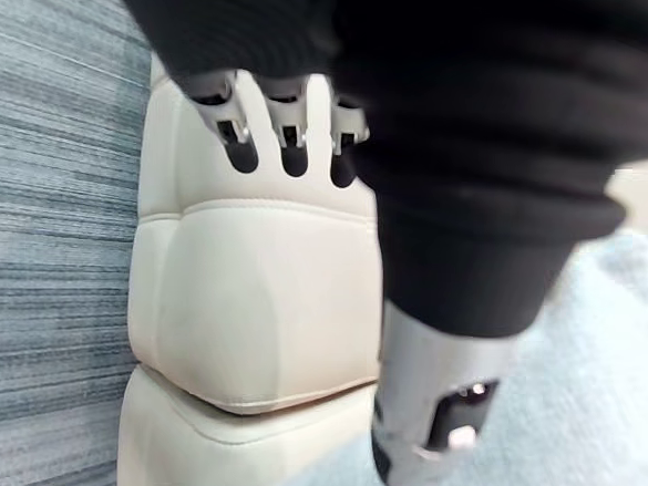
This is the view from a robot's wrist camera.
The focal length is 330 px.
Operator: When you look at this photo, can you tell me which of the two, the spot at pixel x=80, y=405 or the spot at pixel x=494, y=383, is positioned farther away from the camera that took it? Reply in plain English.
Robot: Between the spot at pixel x=80, y=405 and the spot at pixel x=494, y=383, the one lying at greater depth is the spot at pixel x=80, y=405.
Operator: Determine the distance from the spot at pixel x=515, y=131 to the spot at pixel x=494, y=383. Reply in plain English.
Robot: The 3D distance between the spot at pixel x=515, y=131 and the spot at pixel x=494, y=383 comes to 4.8 centimetres.
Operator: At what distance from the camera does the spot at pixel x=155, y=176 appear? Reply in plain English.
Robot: The distance from the camera to the spot at pixel x=155, y=176 is 45.8 centimetres.
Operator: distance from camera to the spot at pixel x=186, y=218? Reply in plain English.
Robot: In this image, the depth of the spot at pixel x=186, y=218 is roughly 39.0 centimetres.
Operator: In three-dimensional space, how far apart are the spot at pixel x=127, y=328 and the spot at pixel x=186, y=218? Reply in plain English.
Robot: The 3D distance between the spot at pixel x=127, y=328 and the spot at pixel x=186, y=218 comes to 20.5 centimetres.
